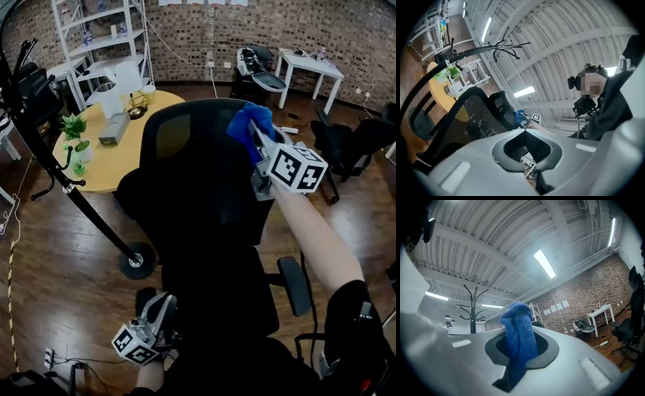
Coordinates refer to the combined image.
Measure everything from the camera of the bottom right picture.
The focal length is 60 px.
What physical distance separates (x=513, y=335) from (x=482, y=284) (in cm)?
273.3

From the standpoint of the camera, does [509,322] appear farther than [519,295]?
No

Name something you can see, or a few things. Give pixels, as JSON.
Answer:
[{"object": "blue cloth", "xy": [519, 332]}]

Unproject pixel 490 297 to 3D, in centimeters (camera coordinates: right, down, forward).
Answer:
(-186.6, 3.8, 302.0)

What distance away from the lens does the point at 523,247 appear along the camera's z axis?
4.199 ft

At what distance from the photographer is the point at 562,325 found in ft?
6.215

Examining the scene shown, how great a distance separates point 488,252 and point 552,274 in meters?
1.815

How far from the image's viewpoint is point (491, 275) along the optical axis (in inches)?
74.69

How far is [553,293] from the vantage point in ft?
7.974

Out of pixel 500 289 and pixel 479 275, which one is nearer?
pixel 479 275

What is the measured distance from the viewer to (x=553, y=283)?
2.429m

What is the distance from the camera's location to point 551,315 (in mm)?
2304

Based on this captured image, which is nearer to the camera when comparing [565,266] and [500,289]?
[565,266]

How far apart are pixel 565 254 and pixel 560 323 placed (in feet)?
8.470

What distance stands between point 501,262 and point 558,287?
240.4 cm

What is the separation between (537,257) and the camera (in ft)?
3.451

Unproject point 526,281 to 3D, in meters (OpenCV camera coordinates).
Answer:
(0.138, -0.708, 2.599)

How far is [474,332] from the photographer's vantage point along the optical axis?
0.405 m
